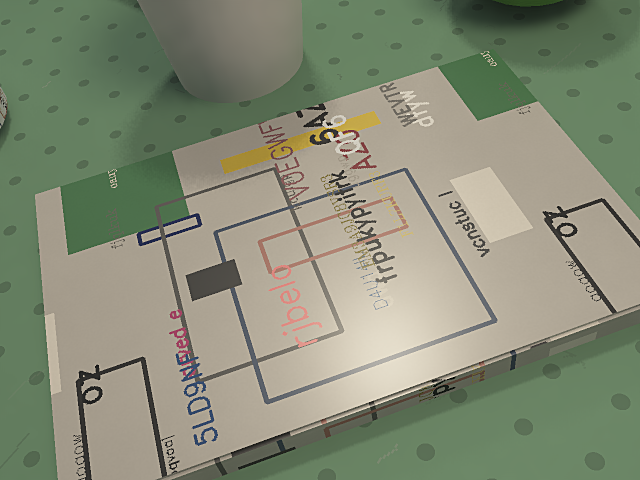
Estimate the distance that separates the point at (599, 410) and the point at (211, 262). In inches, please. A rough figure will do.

5 inches

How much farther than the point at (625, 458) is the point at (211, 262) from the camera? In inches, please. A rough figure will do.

2 inches

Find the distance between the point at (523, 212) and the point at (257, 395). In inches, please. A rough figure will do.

4 inches

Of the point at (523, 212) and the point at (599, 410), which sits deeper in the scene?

the point at (523, 212)

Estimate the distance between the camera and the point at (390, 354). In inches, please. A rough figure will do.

8 inches

